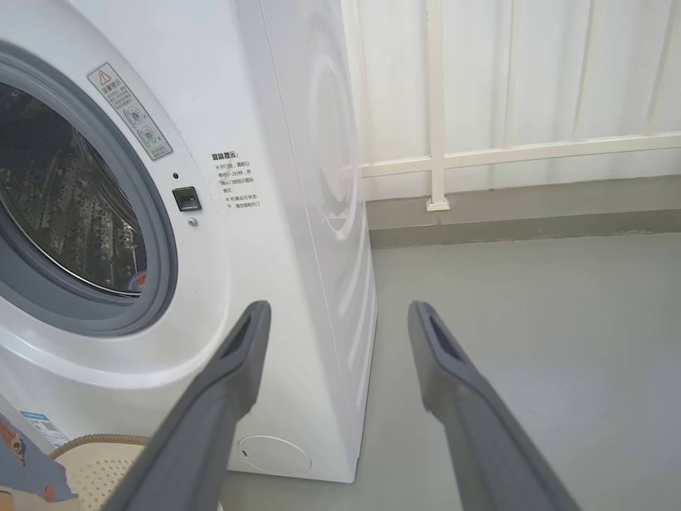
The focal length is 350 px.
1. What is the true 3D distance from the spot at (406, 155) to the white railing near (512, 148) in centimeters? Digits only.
29.6
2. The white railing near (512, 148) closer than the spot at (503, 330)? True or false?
False.
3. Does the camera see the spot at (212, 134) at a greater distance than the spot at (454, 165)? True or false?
False.
